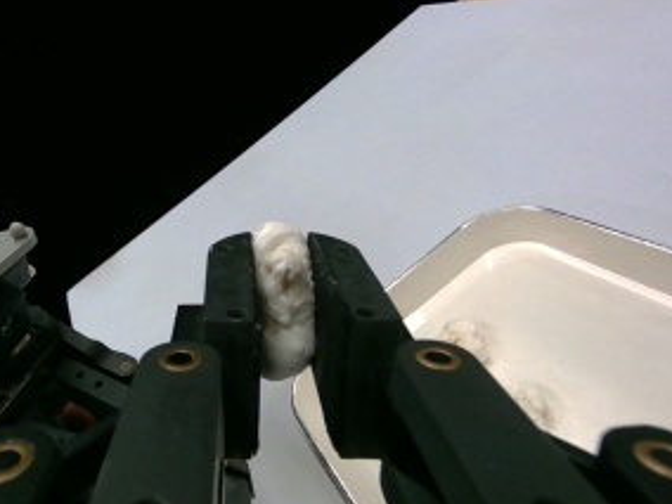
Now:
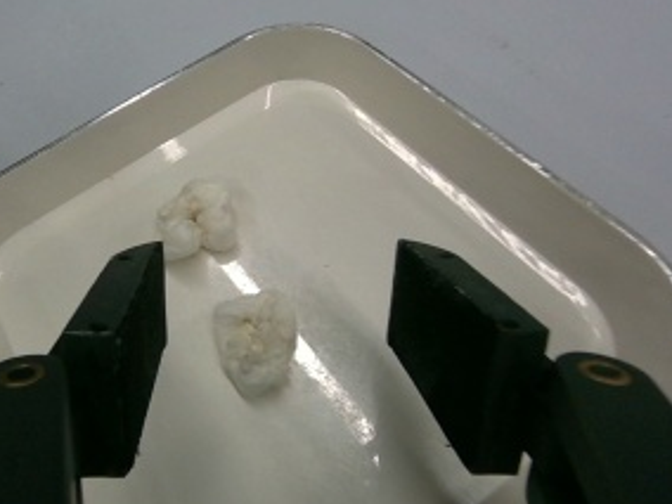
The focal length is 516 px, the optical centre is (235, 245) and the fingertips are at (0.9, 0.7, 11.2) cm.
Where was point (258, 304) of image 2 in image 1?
[514, 391]
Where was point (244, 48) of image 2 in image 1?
[464, 233]
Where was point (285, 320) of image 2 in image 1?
[535, 398]
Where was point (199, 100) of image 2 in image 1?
[441, 272]
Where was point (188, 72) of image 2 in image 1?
[428, 257]
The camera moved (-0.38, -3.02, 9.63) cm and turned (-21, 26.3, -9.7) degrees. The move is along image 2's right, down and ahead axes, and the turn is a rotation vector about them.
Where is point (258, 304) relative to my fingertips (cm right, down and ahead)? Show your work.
In image 1: (514, 391)
Lens distortion: small
Corrected for the turn = (514, 391) rotated by (21, -26.3, 9.7) degrees = (239, 210)
Disparity in y = 210 - 304 = -94 px
Pixels from centre = 210 - 245 = -35 px
Depth = (focal length * move down - pixels from centre * move ahead) / disparity = (516 * (-3.02) - (-35) * 9.63) / (-94) = (-1558.32 - (-337.05)) / (-94) = -1221.27 / (-94) = 13.0 cm
Right of the camera = (x - centre x) * depth / focal length = (258 - 235) * 13.0 / 516 = 0.6 cm
Down from the camera = (y - centre y) * depth / focal length = (304 - 245) * 13.0 / 516 = 1.5 cm
Offset = (right, down, depth) - fingertips = (0.6, 1.5, 13.0) - (0.9, 0.7, 11.2) = (-0.3, 0.8, 1.8) cm
Is that point where the fingertips would close? maybe
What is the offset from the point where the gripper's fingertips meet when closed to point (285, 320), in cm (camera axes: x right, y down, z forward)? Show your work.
In image 1: (535, 398)
Lens distortion: small
Corrected for the turn = (535, 398) rotated by (21, -26.3, 9.7) degrees = (253, 217)
Disparity in y = 217 - 320 = -103 px
Pixels from centre = 217 - 245 = -28 px
Depth = (focal length * move down - pixels from centre * move ahead) / disparity = (516 * (-3.02) - (-28) * 9.63) / (-103) = (-1558.32 - (-269.64)) / (-103) = -1288.68 / (-103) = 12.5 cm
Right of the camera = (x - centre x) * depth / focal length = (285 - 235) * 12.5 / 516 = 1.2 cm
Down from the camera = (y - centre y) * depth / focal length = (320 - 245) * 12.5 / 516 = 1.8 cm
Offset = (right, down, depth) - fingertips = (1.2, 1.8, 12.5) - (0.9, 0.7, 11.2) = (0.3, 1.1, 1.3) cm
Is that point where the fingertips would close? maybe
